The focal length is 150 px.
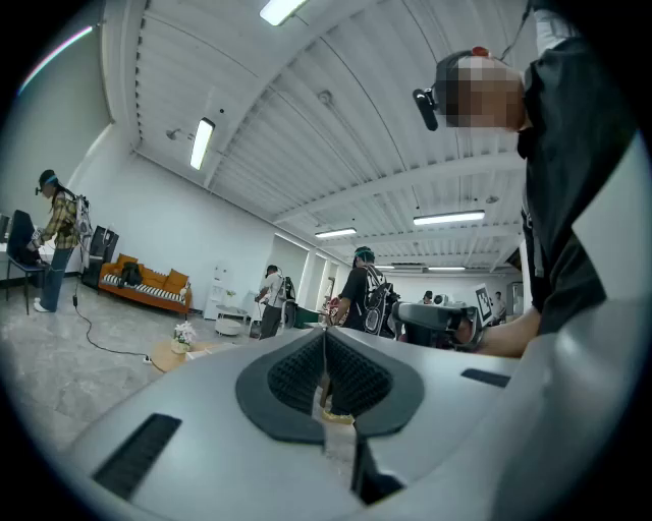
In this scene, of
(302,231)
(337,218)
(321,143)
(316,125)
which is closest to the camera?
(316,125)

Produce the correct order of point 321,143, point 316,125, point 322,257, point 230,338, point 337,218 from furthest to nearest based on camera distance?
1. point 322,257
2. point 337,218
3. point 230,338
4. point 321,143
5. point 316,125

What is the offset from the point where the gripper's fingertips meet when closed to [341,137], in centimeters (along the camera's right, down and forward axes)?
(19.6, -156.1, 156.0)

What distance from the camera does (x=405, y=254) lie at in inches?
201.45

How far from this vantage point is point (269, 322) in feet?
8.11

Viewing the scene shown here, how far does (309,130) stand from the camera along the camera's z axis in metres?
1.64

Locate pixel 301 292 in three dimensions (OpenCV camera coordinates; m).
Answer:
(-0.882, 1.346, 5.247)

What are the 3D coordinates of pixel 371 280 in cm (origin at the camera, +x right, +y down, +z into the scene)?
(36.9, 21.0, 119.8)

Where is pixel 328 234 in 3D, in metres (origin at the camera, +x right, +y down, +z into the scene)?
(0.067, -0.526, 3.921)

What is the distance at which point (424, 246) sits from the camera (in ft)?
13.64

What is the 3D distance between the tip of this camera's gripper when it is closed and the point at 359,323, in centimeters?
119.9

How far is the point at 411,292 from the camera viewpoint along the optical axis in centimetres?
536.4

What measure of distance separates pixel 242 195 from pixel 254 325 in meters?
3.07

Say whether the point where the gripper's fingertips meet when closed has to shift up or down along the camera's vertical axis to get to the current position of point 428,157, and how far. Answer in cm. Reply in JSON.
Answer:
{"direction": "up", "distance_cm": 135.6}

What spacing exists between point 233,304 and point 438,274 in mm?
6839

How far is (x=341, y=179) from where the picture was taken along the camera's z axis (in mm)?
2431

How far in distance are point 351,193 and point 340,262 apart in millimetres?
3852

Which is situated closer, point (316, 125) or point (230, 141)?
point (316, 125)

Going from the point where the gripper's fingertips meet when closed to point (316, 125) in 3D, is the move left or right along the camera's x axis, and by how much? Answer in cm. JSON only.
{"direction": "left", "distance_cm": 12.8}

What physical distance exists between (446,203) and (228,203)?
16.125 feet

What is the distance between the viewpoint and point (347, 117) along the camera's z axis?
138.5 cm

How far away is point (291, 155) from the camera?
2086 millimetres

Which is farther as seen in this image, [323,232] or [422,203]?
[323,232]

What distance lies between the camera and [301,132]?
1.69 metres

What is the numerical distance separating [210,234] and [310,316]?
12.020ft

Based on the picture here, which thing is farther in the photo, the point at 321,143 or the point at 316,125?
the point at 321,143

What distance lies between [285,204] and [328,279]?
343.4 centimetres
